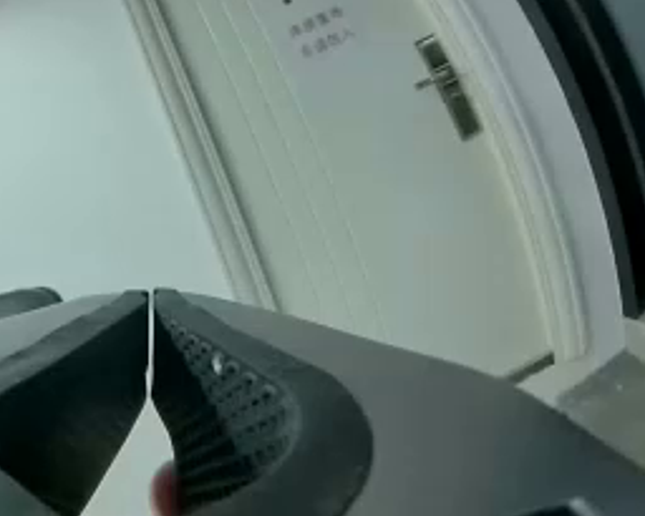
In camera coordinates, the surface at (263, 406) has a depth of 82 mm.
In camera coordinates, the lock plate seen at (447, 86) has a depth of 1154 mm.
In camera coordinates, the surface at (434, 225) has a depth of 1239 mm.
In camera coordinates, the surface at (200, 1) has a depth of 1002 mm.
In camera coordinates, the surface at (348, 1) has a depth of 1069 mm.
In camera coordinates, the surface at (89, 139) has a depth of 1026 mm.
